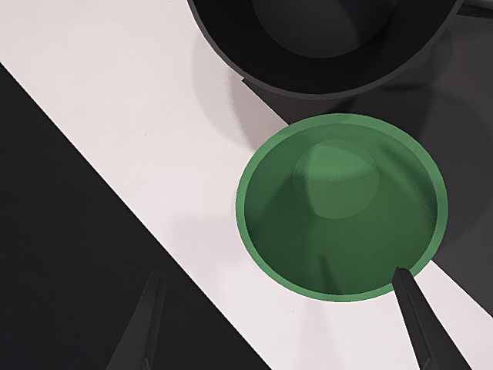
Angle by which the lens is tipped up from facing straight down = 24 degrees
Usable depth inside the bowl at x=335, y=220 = 48 millimetres
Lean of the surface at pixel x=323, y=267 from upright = 21 degrees
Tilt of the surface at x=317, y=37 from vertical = 90 degrees
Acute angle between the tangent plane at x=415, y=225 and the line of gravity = 20 degrees
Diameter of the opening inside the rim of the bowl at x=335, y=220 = 91 millimetres
